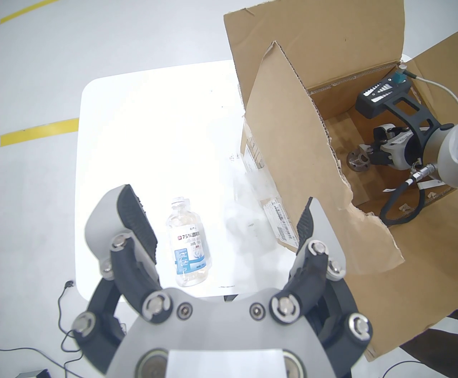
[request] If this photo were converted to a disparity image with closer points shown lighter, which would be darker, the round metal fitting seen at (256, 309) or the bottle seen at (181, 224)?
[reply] The bottle
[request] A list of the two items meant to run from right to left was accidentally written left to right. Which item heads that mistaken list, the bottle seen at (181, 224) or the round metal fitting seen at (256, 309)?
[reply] The bottle
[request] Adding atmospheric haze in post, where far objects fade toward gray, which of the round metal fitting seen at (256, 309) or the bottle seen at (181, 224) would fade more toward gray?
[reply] The bottle
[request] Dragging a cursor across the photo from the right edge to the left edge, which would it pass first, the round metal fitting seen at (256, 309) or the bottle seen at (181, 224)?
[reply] The round metal fitting
